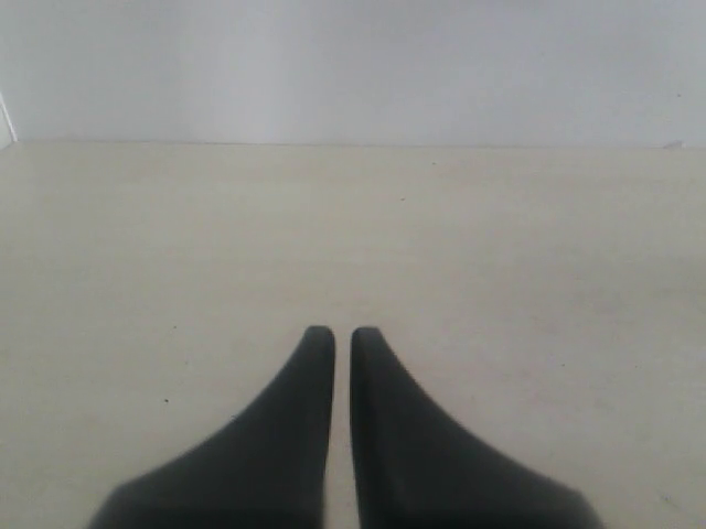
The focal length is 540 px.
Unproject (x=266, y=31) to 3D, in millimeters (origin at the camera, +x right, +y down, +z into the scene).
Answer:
(-90, -224, 585)

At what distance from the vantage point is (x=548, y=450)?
0.31m

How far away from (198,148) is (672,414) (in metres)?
0.55

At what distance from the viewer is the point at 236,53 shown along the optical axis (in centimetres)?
60.0

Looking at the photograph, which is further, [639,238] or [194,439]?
[639,238]

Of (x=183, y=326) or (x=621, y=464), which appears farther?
(x=183, y=326)

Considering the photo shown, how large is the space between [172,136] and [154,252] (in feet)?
0.79

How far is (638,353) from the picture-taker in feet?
1.22

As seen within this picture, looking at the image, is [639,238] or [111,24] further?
[111,24]

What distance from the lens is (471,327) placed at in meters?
0.39

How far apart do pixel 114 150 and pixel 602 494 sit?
0.61 metres

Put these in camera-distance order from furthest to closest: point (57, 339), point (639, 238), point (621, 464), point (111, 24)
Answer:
1. point (111, 24)
2. point (639, 238)
3. point (57, 339)
4. point (621, 464)

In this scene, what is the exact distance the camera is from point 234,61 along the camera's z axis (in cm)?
60.6

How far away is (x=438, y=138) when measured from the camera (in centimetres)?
65.8

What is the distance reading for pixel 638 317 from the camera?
1.321 ft

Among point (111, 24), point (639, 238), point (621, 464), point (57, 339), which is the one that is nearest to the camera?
point (621, 464)

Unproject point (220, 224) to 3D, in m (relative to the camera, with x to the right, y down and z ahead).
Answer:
(-0.124, -0.015, 0.515)

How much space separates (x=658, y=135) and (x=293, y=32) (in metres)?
0.44

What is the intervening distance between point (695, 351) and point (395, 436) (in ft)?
1.26

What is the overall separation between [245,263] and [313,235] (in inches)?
2.82

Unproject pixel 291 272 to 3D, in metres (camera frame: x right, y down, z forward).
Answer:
(-0.049, 0.027, 0.449)

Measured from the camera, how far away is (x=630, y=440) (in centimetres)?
31.4

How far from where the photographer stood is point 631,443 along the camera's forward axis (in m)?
0.31
